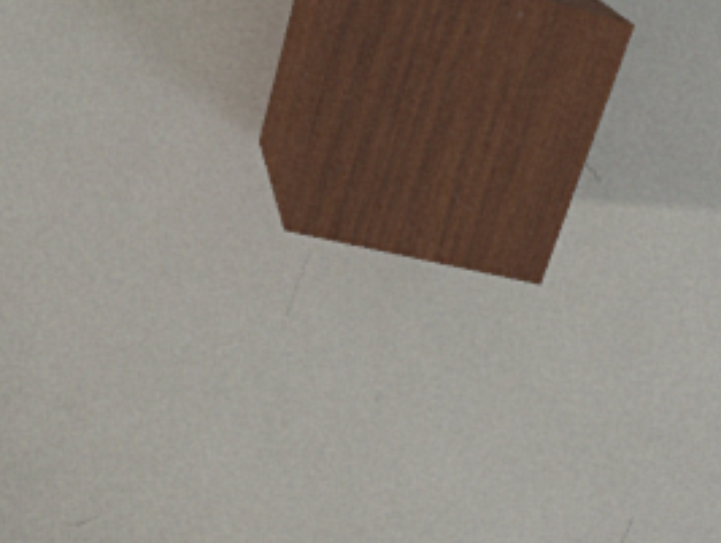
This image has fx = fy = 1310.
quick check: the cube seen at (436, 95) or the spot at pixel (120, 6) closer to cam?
The cube seen at (436, 95)
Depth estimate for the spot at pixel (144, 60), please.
Around 21.6 centimetres
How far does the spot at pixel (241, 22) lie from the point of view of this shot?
Around 21.6 centimetres
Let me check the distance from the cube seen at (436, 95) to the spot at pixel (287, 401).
Around 8.1 centimetres
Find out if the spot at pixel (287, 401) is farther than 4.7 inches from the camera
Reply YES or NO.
YES
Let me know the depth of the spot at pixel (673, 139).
Around 23.5 centimetres
